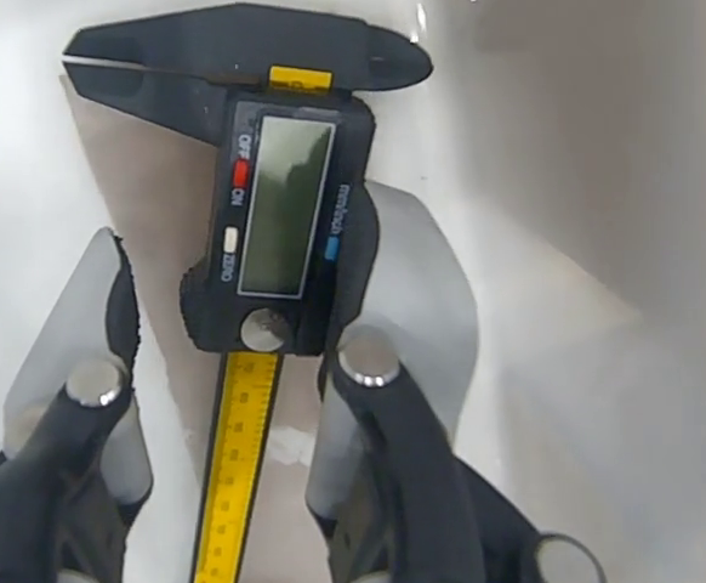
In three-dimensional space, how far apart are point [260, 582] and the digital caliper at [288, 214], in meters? about 0.146 meters
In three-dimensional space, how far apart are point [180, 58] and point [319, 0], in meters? about 0.034 meters
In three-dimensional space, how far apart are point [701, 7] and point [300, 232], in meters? about 0.067 meters
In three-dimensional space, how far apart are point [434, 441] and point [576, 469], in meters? about 0.085 meters
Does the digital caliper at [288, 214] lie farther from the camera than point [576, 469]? no
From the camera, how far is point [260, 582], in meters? about 0.199 meters
